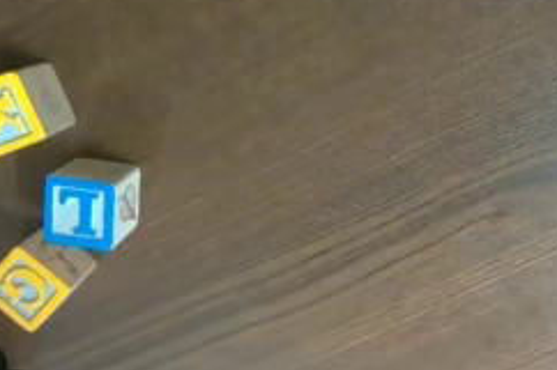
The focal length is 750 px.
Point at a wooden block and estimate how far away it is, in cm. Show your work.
Location: (14, 111)
Edge pixels: (1, 76), (29, 144)
Size in pixels = √((29 − 1)² + (144 − 76)²) = 74 px
Actual size ≈ 3.0 cm
Depth = focal length × actual size ÷ size in pixels = 750 × 3.0 ÷ 74 = 30.4 cm
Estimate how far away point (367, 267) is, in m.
0.349
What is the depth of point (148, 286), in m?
0.355
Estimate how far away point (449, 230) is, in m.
0.343
